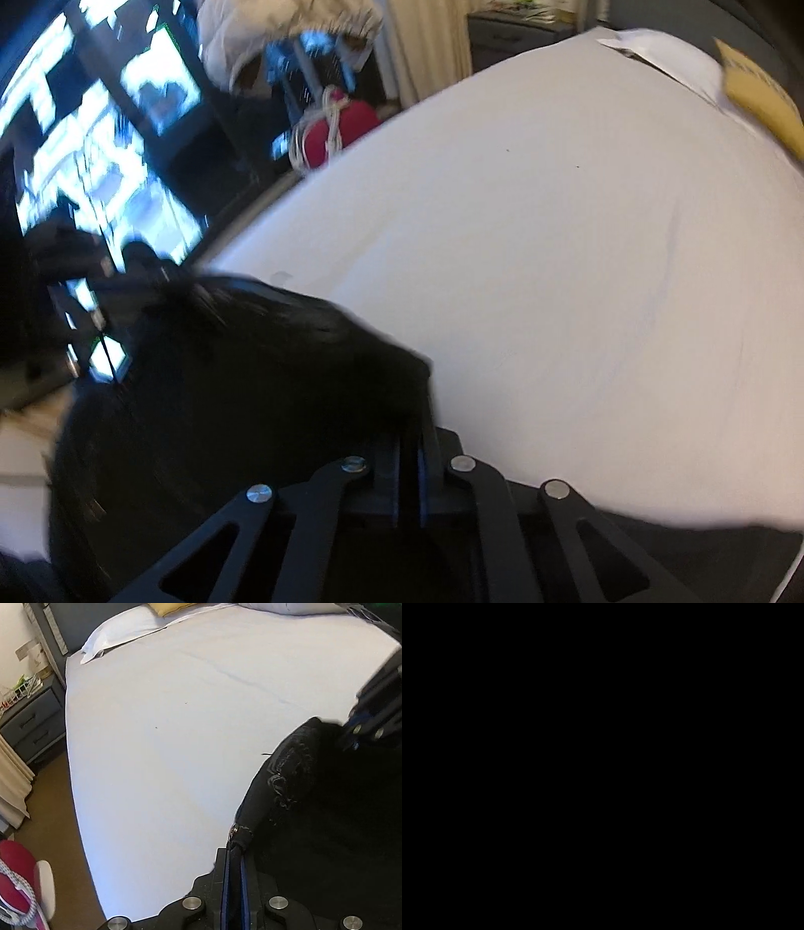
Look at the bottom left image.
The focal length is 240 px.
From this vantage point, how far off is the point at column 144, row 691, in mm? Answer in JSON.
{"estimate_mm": 598}
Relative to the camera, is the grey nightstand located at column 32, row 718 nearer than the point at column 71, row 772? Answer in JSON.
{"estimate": false}
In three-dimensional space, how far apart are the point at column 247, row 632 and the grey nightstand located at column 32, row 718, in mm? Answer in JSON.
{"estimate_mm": 1273}
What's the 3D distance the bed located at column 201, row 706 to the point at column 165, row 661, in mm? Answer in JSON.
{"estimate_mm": 340}
